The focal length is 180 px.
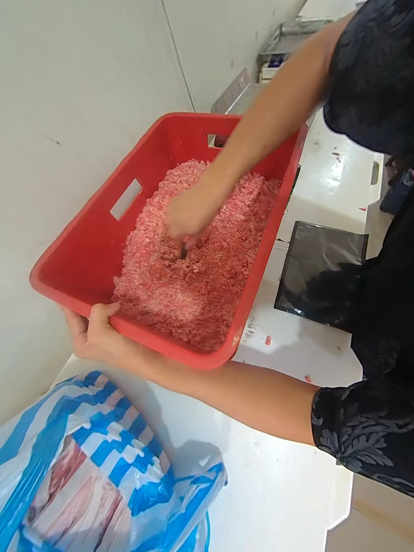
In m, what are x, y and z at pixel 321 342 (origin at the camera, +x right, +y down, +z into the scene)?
(0.273, 0.158, 0.424)

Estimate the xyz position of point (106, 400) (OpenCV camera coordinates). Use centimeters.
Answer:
(-20.1, 25.1, 35.9)

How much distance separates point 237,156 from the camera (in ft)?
0.939

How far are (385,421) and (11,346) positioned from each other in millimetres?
755

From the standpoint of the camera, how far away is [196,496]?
28.0 centimetres

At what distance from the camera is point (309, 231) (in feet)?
1.784

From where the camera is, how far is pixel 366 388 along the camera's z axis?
0.250m

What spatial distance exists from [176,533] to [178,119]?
76.5 centimetres

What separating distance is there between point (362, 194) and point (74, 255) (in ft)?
2.809

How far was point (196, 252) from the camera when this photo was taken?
0.471 metres

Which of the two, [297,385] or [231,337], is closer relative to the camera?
[231,337]

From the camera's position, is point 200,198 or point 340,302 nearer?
point 200,198

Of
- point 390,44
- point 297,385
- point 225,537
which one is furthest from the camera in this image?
point 225,537

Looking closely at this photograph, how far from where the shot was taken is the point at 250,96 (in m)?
0.724

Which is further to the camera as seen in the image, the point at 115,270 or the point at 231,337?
the point at 115,270

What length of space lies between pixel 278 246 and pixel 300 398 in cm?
39.8

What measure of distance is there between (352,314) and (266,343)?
0.715ft

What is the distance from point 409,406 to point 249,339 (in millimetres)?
273

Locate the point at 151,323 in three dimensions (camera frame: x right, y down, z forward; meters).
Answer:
(-0.125, 0.108, 0.401)

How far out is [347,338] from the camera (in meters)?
0.418

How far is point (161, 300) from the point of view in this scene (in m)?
0.416

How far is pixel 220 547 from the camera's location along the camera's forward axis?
0.315 meters

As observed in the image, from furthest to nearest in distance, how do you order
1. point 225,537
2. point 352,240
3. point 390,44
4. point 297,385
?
point 352,240
point 225,537
point 297,385
point 390,44
